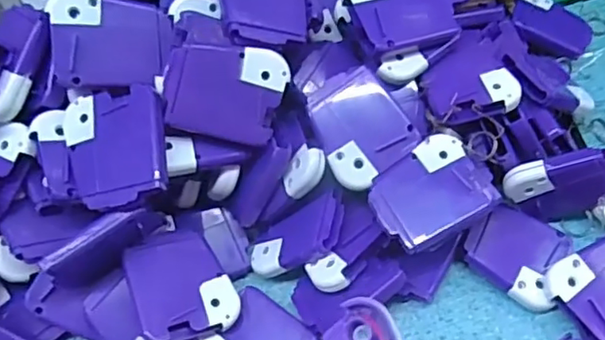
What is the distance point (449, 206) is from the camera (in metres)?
0.320

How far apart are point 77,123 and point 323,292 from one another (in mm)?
159

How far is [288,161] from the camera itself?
1.124 ft

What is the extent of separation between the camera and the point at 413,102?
356 millimetres

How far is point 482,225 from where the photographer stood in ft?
1.168

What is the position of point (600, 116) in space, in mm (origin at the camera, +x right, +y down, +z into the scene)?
(209, -38, 401)

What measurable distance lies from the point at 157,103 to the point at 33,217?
0.098 metres

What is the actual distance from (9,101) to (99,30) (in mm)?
59

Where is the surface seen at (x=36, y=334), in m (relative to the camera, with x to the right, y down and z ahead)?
(-0.149, 0.094, 0.359)

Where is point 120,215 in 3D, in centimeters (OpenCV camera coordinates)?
(-9.1, 2.3, 31.9)

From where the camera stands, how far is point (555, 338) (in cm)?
32.9

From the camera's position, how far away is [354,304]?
9.71 inches

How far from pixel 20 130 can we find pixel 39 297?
0.302 feet

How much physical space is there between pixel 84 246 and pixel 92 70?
0.096 metres

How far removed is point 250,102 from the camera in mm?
333

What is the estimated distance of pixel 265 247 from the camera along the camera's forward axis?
0.367 meters

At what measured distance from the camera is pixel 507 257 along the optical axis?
1.138 ft
